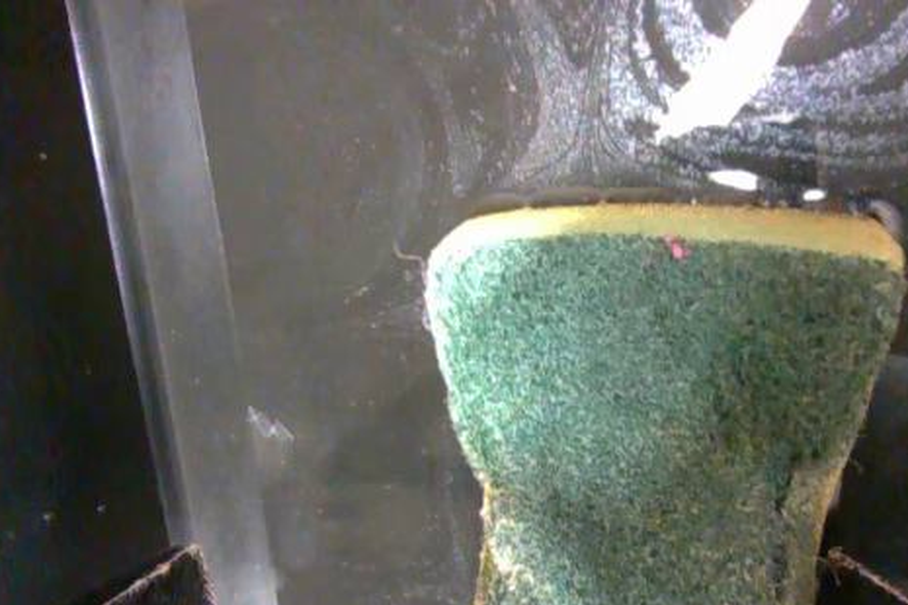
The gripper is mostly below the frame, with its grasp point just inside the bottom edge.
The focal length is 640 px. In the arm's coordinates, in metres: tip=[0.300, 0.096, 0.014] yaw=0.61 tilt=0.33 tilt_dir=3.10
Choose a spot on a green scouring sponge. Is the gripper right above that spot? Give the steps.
Green scouring sponge: at (664, 332)
Where the gripper would land: (508, 581)
Offset right in the image ≈ 0.020 m
Offset up in the image ≈ 0.041 m
Image right, in the arm's axes = (cos(yaw), sin(yaw)) = (cos(0.61), sin(0.61)) = (0.820, 0.573)
Image up, in the arm's axes = (-sin(yaw), cos(yaw)) = (-0.573, 0.820)
Move = offset right × image right + offset up × image up = 0.020 × (0.820, 0.573) + 0.041 × (-0.573, 0.820) = (-0.007, 0.045) m
Target = tip + move = (0.300, 0.096) + (-0.007, 0.045) = (0.293, 0.141) m
Distance to move = √((-0.007)² + 0.045²) = 0.046 m
Lined up (within 0.02 m)? 0.046 ≥ 0.02, so no
